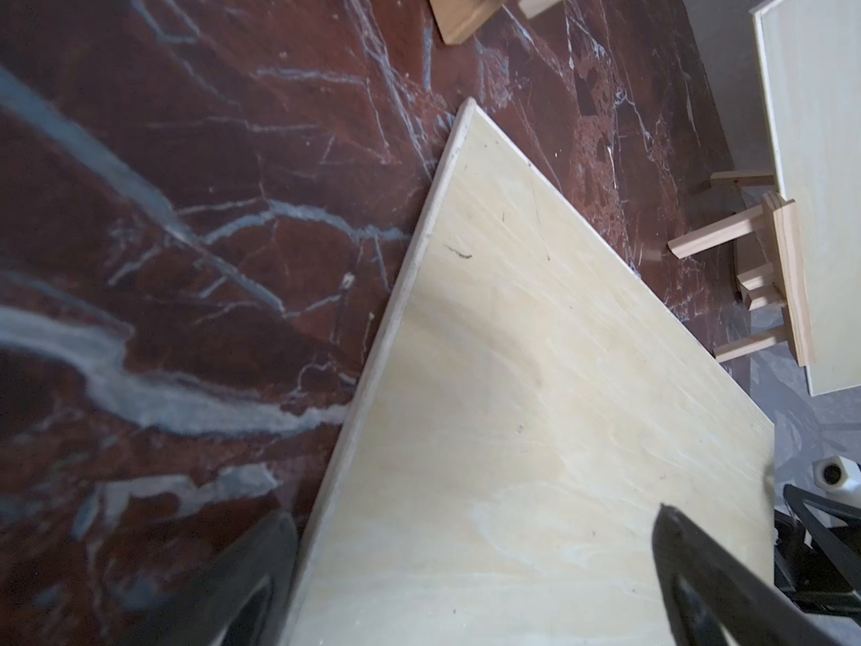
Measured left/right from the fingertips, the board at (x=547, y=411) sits 3.5 cm right.
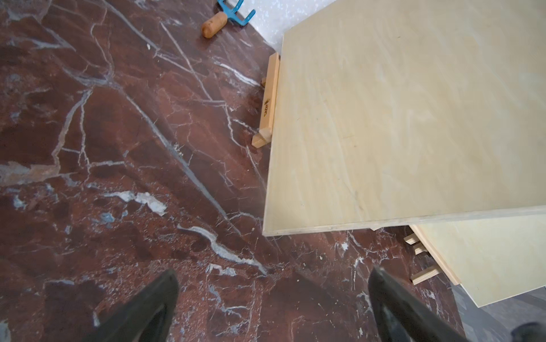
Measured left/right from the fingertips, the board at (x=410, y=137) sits 13.1 cm right.
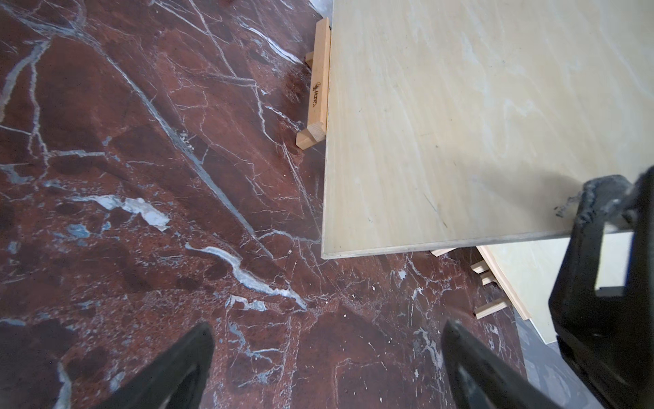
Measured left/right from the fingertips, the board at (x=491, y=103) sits 13.7 cm right.
